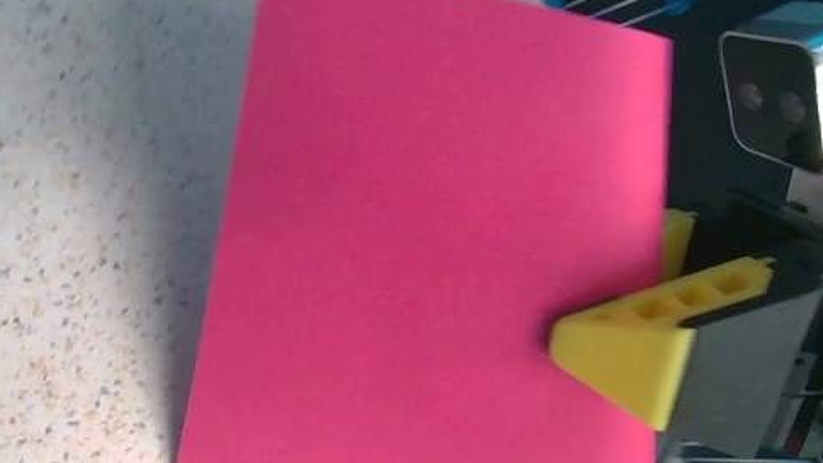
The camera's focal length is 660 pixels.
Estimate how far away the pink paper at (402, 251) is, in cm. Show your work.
Physical size ≈ 12.8 cm
Endpoints: (224, 220), (626, 292)
Apparent size = √((626 − 224)² + (292 − 220)²) = 408 px
Depth = focal length × physical size ÷ apparent size = 660 × 12.8 ÷ 408 = 20.7 cm
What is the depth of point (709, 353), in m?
0.18
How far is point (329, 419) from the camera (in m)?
0.22
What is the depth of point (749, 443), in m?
0.20
